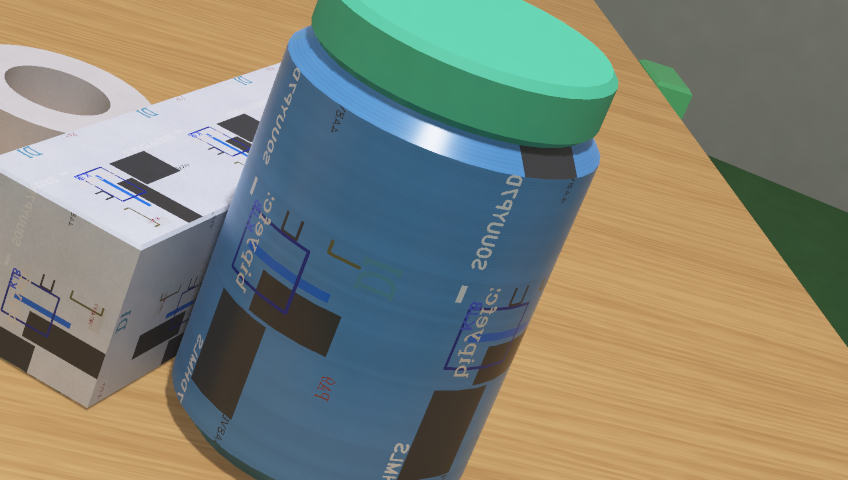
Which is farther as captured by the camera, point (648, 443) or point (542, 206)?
point (648, 443)

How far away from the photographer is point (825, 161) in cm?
385.3

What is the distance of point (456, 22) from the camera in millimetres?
400

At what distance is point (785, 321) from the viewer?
0.640m

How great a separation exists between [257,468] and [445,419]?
4.4cm

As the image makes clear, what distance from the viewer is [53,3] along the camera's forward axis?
659 mm

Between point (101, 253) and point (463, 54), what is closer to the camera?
point (463, 54)

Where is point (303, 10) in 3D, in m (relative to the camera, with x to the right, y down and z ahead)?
(-0.050, -0.096, 0.762)

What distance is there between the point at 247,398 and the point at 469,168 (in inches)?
3.01

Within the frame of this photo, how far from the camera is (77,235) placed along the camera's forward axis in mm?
411

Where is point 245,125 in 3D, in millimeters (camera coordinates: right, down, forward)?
(-49, -31, 495)

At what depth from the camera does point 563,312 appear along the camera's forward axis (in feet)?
1.888

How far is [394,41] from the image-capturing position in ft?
1.246

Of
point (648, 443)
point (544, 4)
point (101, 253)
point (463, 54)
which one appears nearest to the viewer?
point (463, 54)

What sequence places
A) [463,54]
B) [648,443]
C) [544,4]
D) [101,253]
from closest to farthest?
[463,54] → [101,253] → [648,443] → [544,4]

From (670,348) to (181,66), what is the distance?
20.3 centimetres

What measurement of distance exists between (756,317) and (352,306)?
272mm

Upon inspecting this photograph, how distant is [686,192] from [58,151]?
35.2 centimetres

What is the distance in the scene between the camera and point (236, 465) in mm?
422

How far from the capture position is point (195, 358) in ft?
1.392

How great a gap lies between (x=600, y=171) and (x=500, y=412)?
0.767 feet

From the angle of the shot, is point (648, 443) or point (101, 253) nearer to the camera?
point (101, 253)

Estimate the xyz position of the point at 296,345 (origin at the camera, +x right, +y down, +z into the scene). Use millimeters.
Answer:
(-28, 23, 402)
